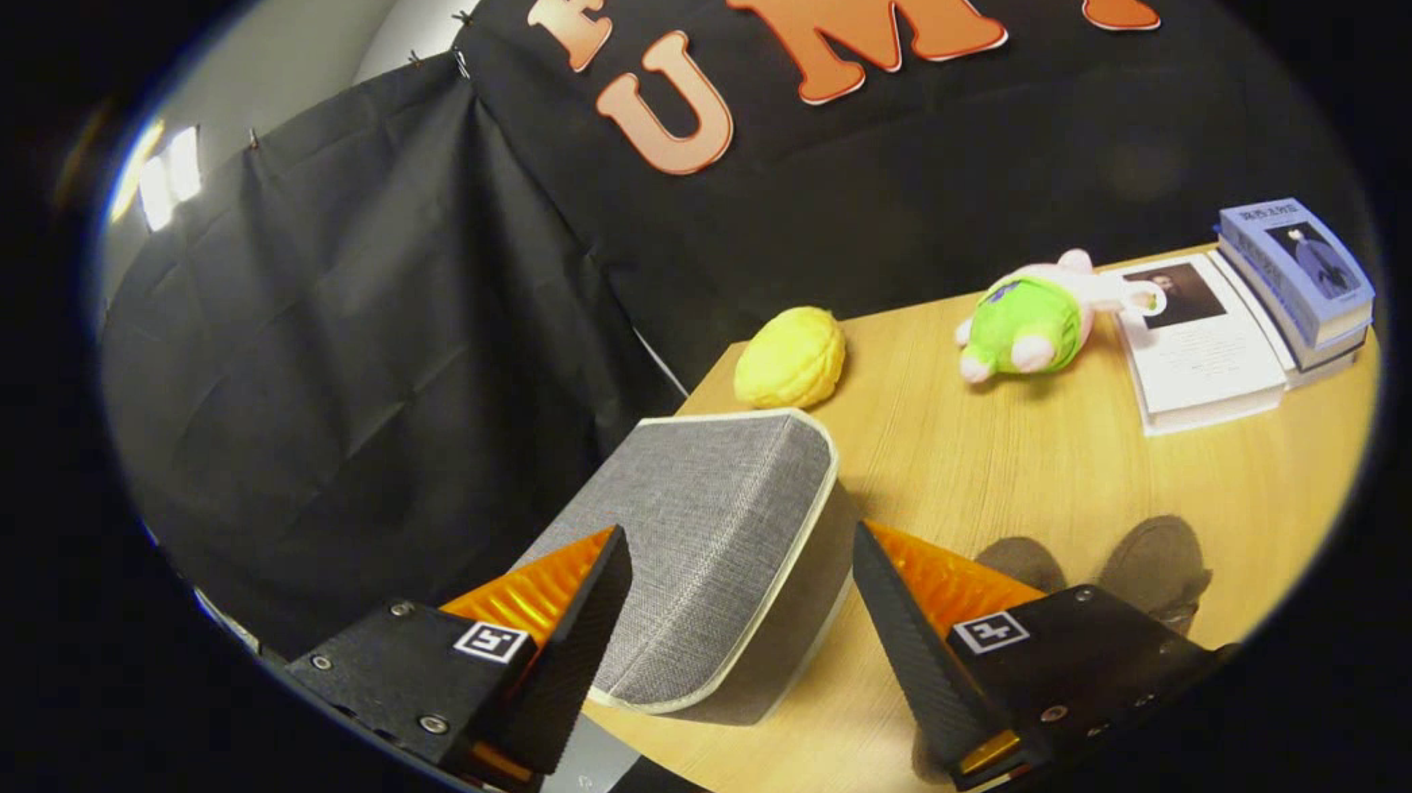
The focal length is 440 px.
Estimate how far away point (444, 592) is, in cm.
70.2
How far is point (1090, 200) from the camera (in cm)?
47.2
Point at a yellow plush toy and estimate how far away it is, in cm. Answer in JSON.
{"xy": [791, 358], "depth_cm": 56.3}
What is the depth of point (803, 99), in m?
0.598
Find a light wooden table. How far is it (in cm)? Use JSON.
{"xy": [1052, 479], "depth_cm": 29.2}
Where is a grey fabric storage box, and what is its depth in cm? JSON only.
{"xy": [708, 546], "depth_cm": 22.0}
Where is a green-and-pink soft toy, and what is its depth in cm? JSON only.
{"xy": [1036, 320], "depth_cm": 32.4}
